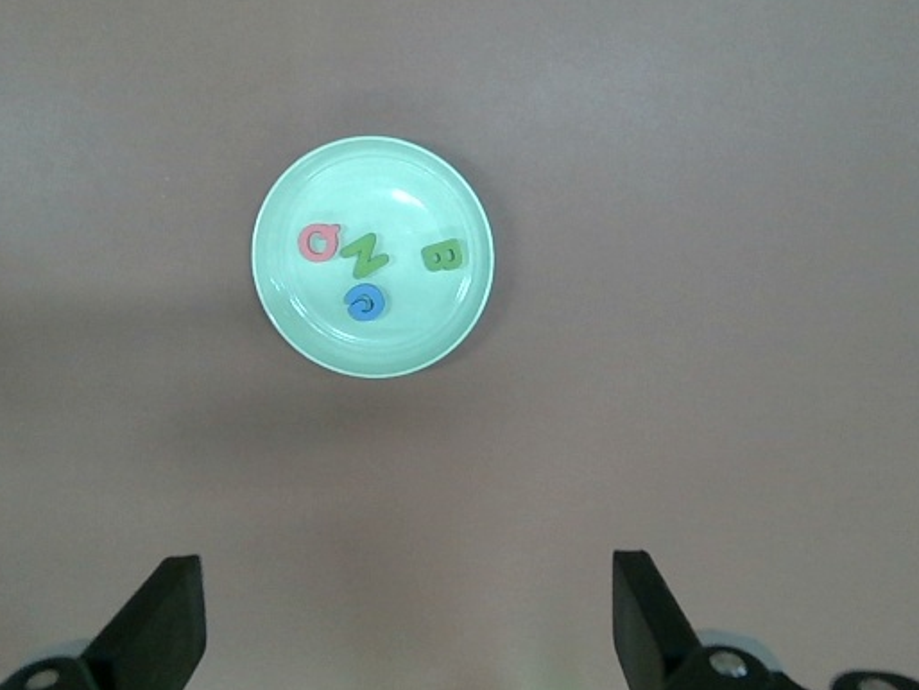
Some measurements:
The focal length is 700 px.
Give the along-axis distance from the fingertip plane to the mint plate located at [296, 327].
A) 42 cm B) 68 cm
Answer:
A) 42 cm
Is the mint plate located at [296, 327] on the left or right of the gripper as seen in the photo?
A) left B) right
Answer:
A) left
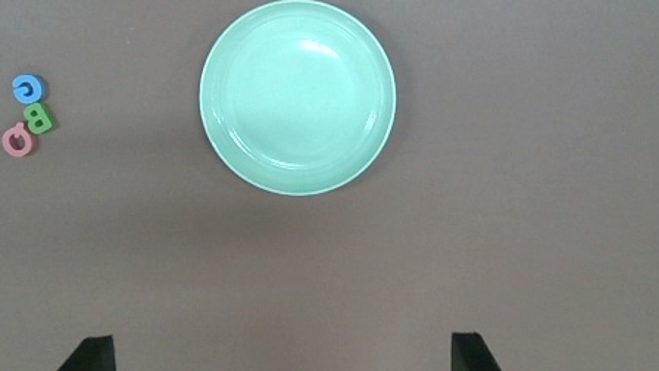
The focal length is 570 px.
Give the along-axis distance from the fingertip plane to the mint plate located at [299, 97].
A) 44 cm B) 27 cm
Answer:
A) 44 cm
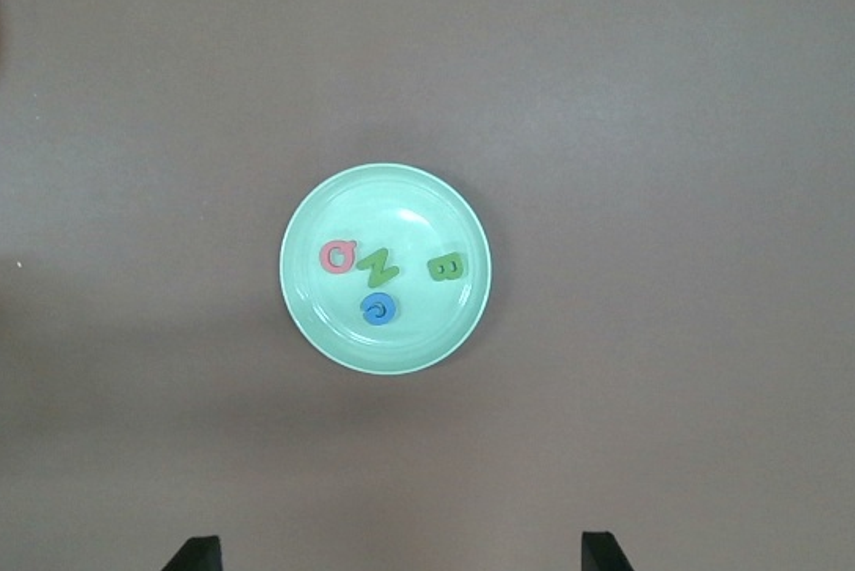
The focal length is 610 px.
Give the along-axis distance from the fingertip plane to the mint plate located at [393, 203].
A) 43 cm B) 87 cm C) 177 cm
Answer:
A) 43 cm
